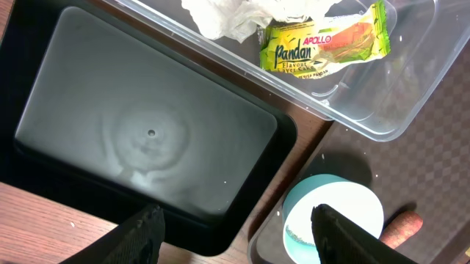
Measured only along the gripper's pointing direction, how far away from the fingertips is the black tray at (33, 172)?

13 cm.

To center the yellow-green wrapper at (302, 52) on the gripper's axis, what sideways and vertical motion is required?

Right 7 cm; up 4 cm.

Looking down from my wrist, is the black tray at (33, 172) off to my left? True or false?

True.

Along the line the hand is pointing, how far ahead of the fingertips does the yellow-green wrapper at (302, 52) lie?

19 cm.

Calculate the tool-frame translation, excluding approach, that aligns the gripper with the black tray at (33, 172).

Left 22 cm; down 8 cm.

